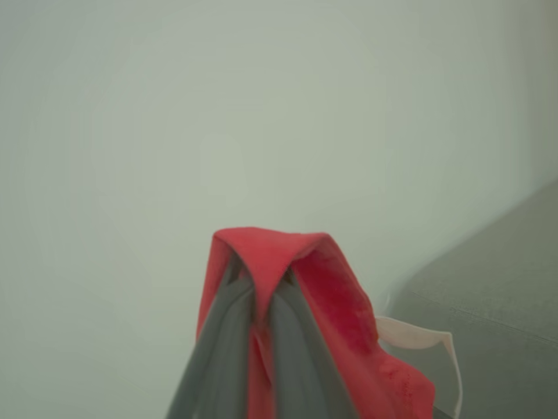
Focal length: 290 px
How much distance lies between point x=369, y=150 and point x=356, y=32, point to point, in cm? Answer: Somewhere around 21.9 centimetres.
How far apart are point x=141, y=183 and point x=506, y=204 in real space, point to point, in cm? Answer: Close to 88.8 centimetres.
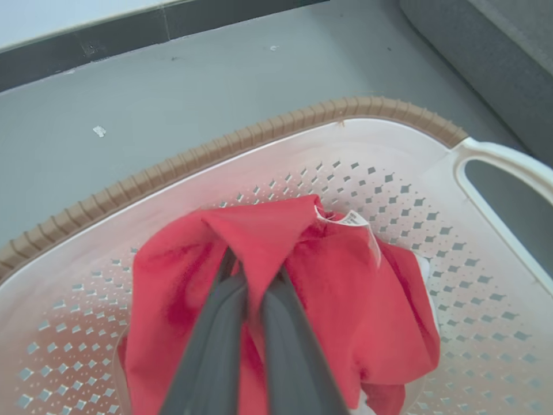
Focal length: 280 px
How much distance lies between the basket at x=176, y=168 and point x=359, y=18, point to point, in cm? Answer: Somewhere around 42.7 centimetres.
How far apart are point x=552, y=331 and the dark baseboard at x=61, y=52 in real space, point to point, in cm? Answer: Close to 48.9 centimetres.
